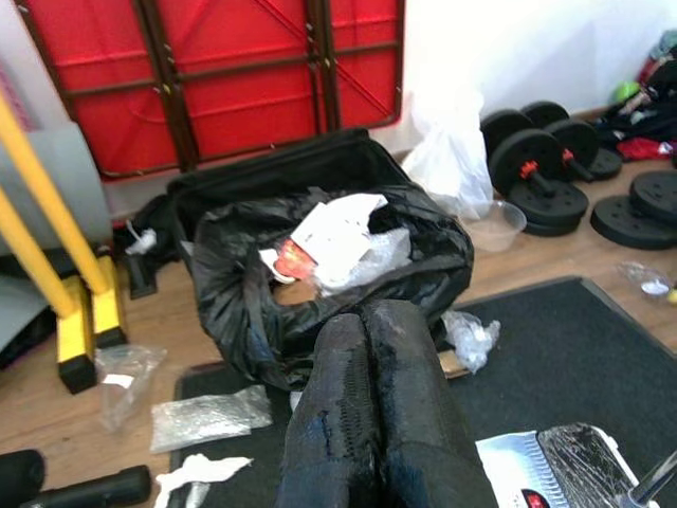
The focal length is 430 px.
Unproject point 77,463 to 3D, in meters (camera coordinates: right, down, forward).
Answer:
(-0.467, 0.367, 0.749)

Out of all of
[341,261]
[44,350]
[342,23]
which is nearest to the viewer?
[341,261]

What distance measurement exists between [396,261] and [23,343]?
855 mm

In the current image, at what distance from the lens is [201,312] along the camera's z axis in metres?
0.690

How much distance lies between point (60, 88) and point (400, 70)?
2.779ft

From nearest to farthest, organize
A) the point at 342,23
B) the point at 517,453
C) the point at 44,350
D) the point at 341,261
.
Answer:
the point at 517,453, the point at 341,261, the point at 44,350, the point at 342,23

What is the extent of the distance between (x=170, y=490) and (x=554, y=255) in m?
0.991

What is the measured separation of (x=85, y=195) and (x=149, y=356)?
0.376 metres

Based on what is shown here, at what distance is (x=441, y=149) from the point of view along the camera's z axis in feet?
4.029

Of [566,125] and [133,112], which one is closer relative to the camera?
[133,112]

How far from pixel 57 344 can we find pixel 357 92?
0.986m

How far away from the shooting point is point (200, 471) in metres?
0.701

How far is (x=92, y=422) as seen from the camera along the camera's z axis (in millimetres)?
810

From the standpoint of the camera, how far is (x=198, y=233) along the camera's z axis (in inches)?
31.52

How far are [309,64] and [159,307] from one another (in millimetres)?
724

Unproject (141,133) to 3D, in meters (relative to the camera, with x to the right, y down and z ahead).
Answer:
(-0.509, -0.302, 1.073)

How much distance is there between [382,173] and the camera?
980 mm

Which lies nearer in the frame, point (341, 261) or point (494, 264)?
point (341, 261)

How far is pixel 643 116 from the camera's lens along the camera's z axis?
4.949 ft

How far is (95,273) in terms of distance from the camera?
97.6 centimetres

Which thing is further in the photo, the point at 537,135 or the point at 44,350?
the point at 537,135

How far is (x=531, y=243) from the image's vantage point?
1.144m

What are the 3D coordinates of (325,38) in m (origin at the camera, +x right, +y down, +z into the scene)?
(-0.044, -0.524, 1.040)
